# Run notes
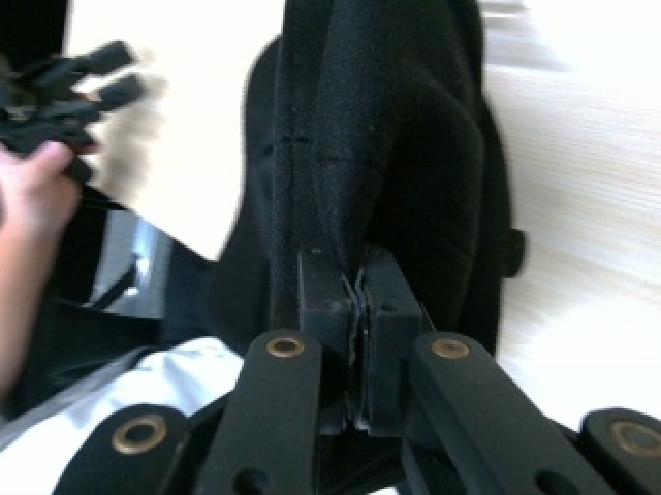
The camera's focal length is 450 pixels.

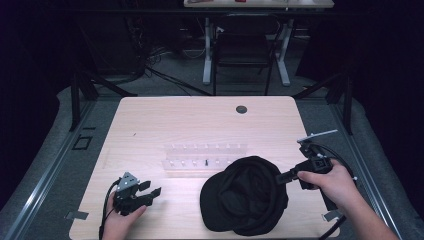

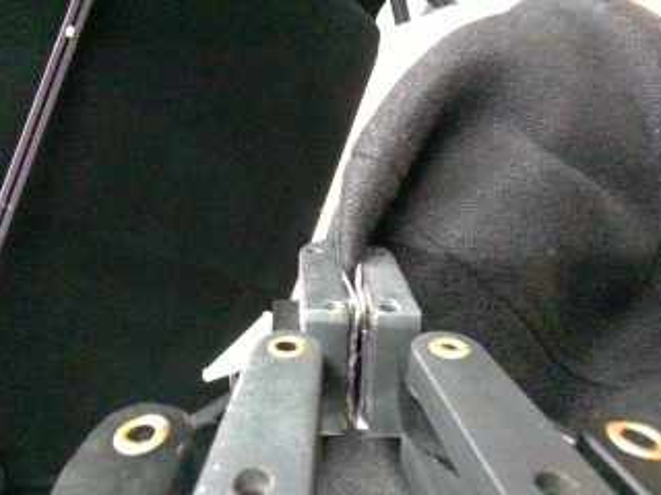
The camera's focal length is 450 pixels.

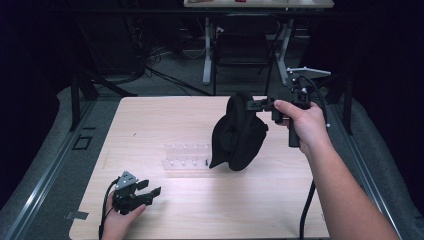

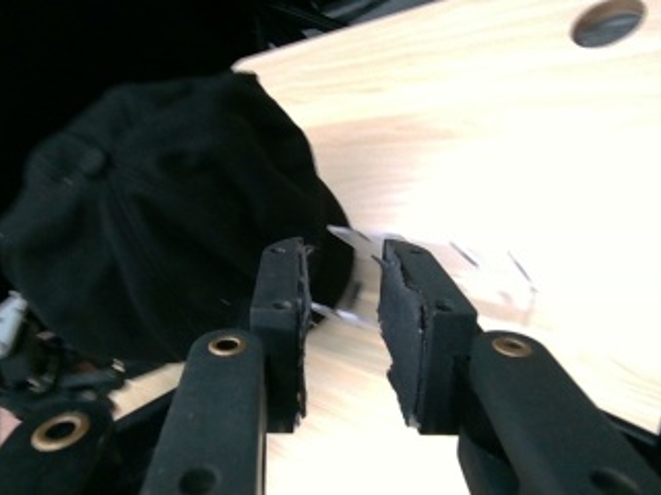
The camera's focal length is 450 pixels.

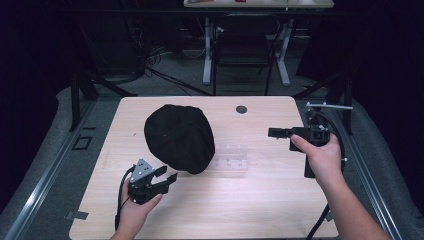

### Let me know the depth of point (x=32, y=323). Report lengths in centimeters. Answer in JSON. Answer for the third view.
{"answer_cm": 104.2}

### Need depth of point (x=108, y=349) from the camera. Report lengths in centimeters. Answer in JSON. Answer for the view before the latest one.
{"answer_cm": 25.7}

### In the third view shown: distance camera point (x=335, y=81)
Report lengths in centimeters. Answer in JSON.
{"answer_cm": 133.5}

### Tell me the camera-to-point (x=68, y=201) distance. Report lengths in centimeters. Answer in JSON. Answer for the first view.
{"answer_cm": 41.0}

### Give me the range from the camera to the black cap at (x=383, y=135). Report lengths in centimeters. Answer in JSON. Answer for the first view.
{"answer_cm": 10.0}

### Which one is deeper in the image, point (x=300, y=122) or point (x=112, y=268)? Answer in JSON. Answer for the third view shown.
{"answer": "point (x=300, y=122)"}

